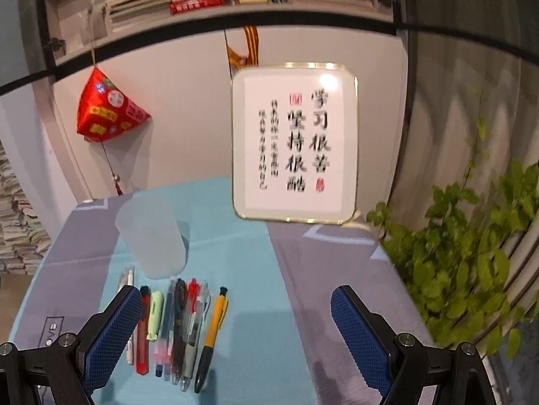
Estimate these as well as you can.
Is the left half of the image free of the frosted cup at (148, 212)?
no
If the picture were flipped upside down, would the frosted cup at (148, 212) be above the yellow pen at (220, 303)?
no
